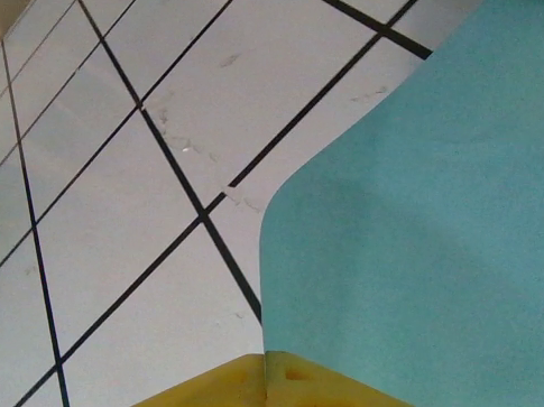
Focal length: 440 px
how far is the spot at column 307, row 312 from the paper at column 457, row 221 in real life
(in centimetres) 5.2
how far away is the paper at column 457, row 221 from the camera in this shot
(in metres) 0.126
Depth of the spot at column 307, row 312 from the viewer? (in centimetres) 14.0
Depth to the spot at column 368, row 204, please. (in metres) 0.143
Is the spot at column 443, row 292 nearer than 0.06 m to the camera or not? no
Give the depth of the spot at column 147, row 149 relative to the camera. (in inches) 8.9
